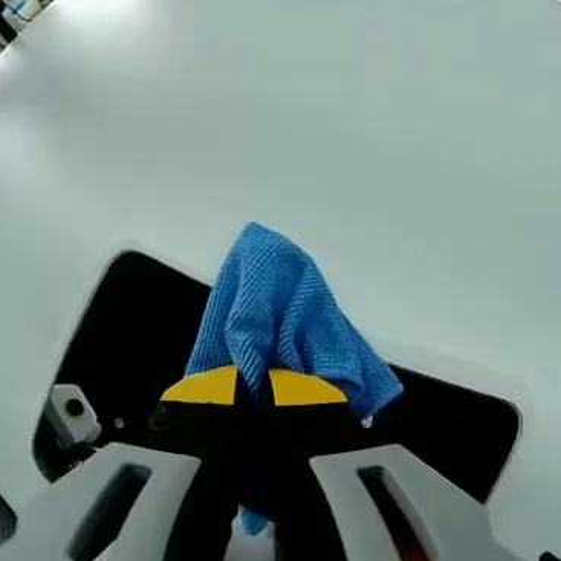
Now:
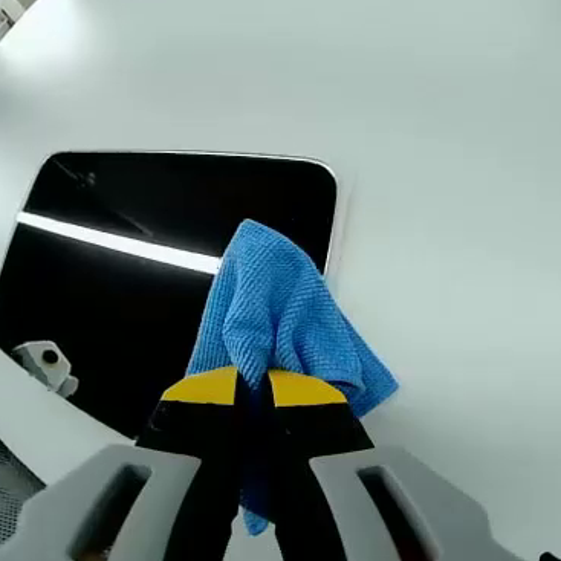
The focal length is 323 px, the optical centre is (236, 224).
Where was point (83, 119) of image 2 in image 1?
[188, 199]
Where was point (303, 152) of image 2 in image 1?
[494, 376]
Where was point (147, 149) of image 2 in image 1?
hidden
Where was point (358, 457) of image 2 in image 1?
on the gripper
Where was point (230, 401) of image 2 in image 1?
on the gripper
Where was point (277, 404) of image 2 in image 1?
on the gripper
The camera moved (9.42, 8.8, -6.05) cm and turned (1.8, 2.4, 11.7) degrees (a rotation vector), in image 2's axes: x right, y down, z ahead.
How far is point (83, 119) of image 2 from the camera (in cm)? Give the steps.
Same point in image 1: (188, 199)
Lens distortion: too large to triangulate
Estimated depth ≈ 24.4 cm
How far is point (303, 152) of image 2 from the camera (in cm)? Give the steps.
Same point in image 1: (494, 376)
Lens distortion: too large to triangulate
Estimated depth ≈ 16.7 cm
